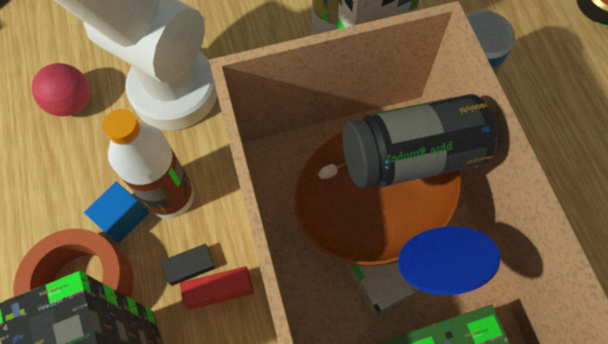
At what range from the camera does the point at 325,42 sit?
0.525m

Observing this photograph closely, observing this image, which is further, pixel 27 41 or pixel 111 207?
pixel 27 41

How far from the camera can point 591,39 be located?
725 millimetres

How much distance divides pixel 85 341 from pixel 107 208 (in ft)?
0.754

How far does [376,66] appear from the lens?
591mm

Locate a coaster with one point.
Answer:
[449, 260]

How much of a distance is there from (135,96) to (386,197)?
0.333m

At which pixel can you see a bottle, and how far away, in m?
(148,165), 0.509 m

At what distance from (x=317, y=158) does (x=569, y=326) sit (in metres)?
0.297

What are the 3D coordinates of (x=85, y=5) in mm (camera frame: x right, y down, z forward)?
(-186, -142, 451)

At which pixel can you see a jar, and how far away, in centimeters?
[419,141], 45.6 centimeters

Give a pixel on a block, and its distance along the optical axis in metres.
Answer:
[116, 212], 0.587 metres

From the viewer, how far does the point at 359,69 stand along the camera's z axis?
58.7cm

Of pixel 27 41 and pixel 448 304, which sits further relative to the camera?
pixel 27 41

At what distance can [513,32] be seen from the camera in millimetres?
585

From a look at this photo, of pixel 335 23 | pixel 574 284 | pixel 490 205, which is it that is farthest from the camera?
pixel 335 23

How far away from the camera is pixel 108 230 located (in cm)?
58.1

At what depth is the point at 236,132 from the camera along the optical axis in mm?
485

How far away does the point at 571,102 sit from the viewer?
2.252 ft

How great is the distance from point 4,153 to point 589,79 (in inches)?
30.05

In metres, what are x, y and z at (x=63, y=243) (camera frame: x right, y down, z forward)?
(-0.260, 0.077, 0.572)
